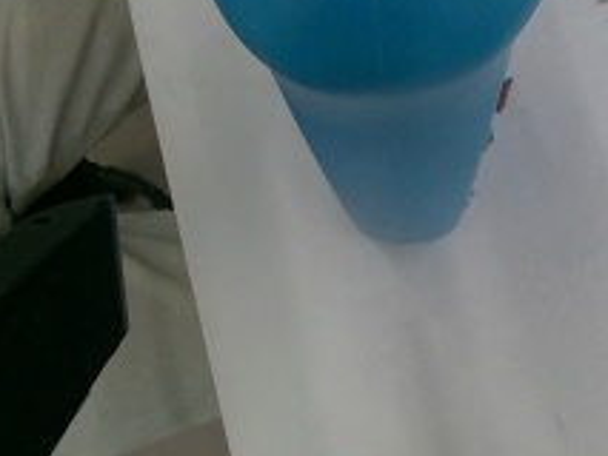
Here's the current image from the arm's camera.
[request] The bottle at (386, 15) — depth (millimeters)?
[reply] 72 millimeters.
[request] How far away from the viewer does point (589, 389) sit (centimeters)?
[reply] 20.9 centimeters.
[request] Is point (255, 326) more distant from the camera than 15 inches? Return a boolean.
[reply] False
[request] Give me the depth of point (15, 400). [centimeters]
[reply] 7.3 centimeters.
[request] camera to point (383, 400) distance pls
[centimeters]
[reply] 22.1 centimeters.
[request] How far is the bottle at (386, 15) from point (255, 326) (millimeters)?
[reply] 176 millimeters.
